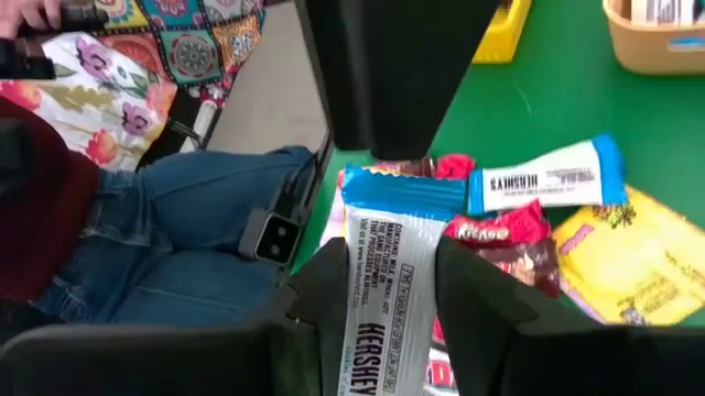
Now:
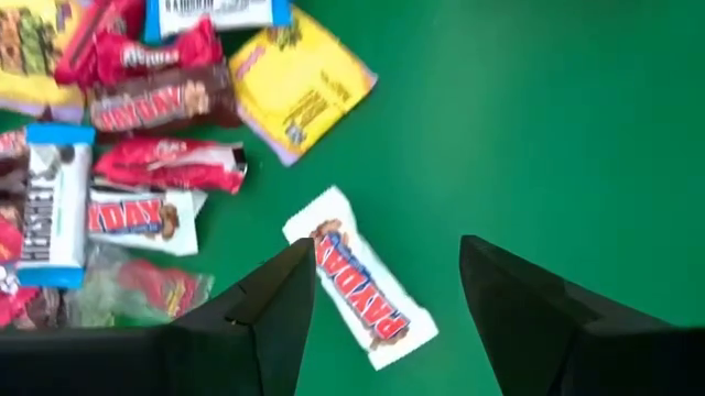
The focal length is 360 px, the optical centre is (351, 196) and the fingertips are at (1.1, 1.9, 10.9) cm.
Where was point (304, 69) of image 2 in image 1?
[643, 250]
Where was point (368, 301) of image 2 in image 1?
out of view
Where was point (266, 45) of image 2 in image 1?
[593, 223]
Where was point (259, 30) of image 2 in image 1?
[582, 206]
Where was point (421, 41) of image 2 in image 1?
out of view
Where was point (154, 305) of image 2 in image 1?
out of view
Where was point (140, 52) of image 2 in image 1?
[474, 228]
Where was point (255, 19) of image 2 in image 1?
[582, 198]
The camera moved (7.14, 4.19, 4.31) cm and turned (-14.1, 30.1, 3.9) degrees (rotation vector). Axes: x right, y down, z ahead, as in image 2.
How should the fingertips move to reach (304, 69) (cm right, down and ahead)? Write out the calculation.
Same point in image 1: (643, 250)
Lens distortion: small
Without the rotation = (643, 250) rotated by (14.1, -30.1, -3.9) degrees = (407, 147)
Shift in x = 407 - 304 = 103 px
Pixels from centre = 407 - 351 = 56 px
Depth = (focal length * move right - pixels from centre * move ahead) / shift = (360 * 7.14 - 56 * 4.31) / 103 = (2570.4 - 241.36) / 103 = 2329.04 / 103 = 22.6 cm
Right of the camera = (x - centre x) * depth / focal length = (304 - 351) * 22.6 / 360 = -3.0 cm
Down from the camera = (y - centre y) * depth / focal length = (69 - 196) * 22.6 / 360 = -8.0 cm
Offset = (right, down, depth) - fingertips = (-3.0, -8.0, 22.6) - (1.1, 1.9, 10.9) = (-4.1, -9.9, 11.7) cm
Would closing now pinch that exact spot? no
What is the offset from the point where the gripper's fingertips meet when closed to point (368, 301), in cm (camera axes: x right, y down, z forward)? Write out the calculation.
Same point in image 1: out of view, so can't triangulate
Depth ~ 19.9 cm
Right of the camera = (x - centre x) * depth / focal length = (368 - 351) * 19.9 / 360 = 0.9 cm
Down from the camera = (y - centre y) * depth / focal length = (301 - 196) * 19.9 / 360 = 5.8 cm
Offset = (right, down, depth) - fingertips = (0.9, 5.8, 19.9) - (1.1, 1.9, 10.9) = (-0.2, 3.9, 9.0) cm
Would closing now pinch that exact spot? no
